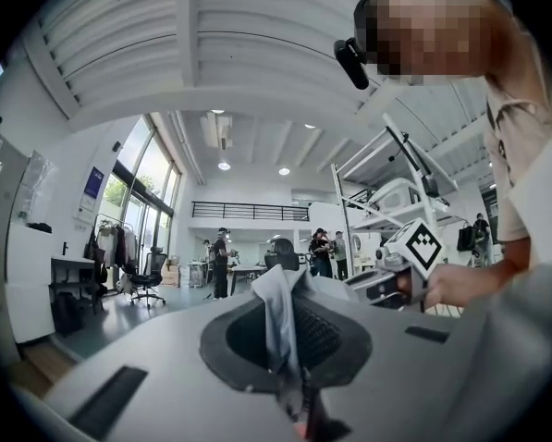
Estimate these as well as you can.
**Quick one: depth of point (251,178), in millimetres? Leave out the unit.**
7080

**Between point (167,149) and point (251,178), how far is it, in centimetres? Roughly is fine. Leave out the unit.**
415

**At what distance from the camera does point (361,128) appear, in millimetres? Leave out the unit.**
1335

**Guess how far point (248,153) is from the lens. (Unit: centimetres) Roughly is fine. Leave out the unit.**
603

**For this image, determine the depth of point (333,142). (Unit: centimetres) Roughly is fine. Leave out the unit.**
523

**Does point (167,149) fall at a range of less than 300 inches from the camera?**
yes

